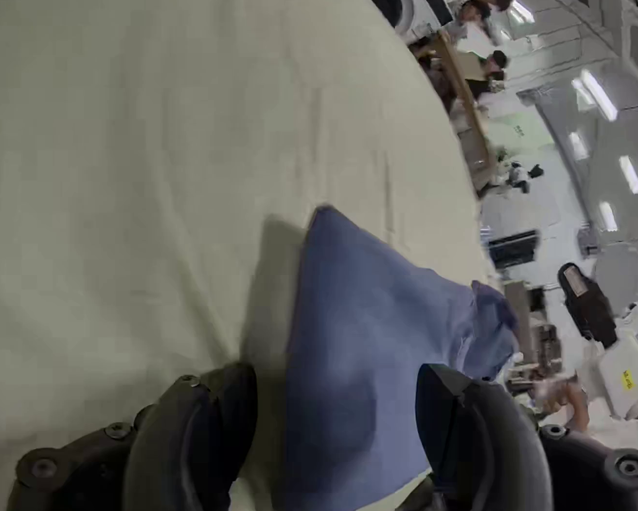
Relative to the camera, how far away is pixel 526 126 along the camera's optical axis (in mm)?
3850

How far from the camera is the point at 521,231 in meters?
4.290

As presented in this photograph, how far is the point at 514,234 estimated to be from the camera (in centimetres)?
439.5

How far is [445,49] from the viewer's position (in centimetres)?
115.2

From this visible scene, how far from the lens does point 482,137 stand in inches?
70.39

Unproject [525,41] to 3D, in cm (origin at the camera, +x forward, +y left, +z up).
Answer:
(383.2, -470.1, 492.0)

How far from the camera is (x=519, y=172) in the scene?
324.5 centimetres

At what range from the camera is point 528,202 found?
414.2cm

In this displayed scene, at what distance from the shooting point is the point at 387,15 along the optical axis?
102.8 centimetres

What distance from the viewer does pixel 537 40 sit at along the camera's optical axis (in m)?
3.618

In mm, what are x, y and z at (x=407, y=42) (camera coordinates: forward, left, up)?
(1155, -467, 1157)
